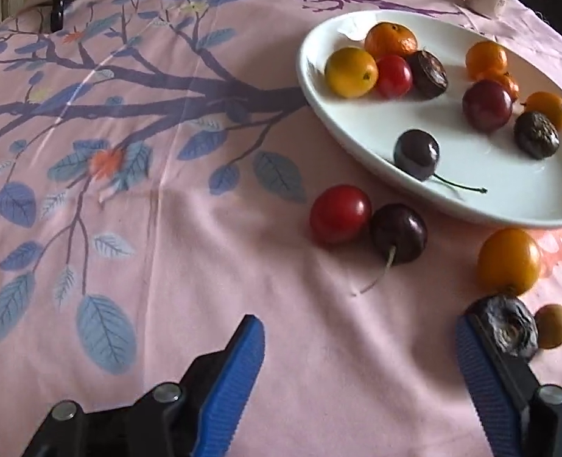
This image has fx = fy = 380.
Let me check the distance from the spot at pixel 435,440 to the spot at pixel 45,180. Answer in inches.
10.2

Nearer to camera: the spot at pixel 164,306, or the spot at pixel 369,166?
spot at pixel 164,306

Tell which is farther away: the spot at pixel 287,449 or the spot at pixel 170,189.
spot at pixel 170,189

Find the real distance, not the image one, between the spot at pixel 363,75 and the spot at pixel 369,166. Answer in inches.
3.0

Is the spot at pixel 435,440 in front of the spot at pixel 45,180, as seen from the camera?
yes

